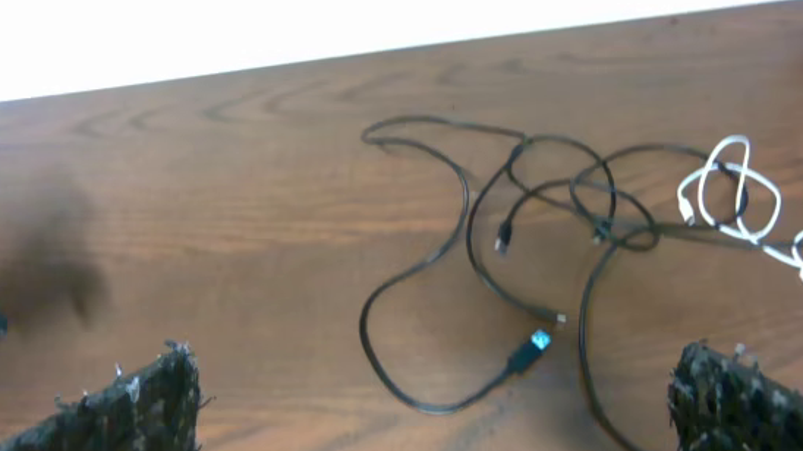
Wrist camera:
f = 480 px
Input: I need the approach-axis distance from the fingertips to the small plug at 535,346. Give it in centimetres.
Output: Approximately 24.3 centimetres.
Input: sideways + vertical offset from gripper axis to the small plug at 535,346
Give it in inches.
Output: 3.5 inches right and 7.4 inches down.
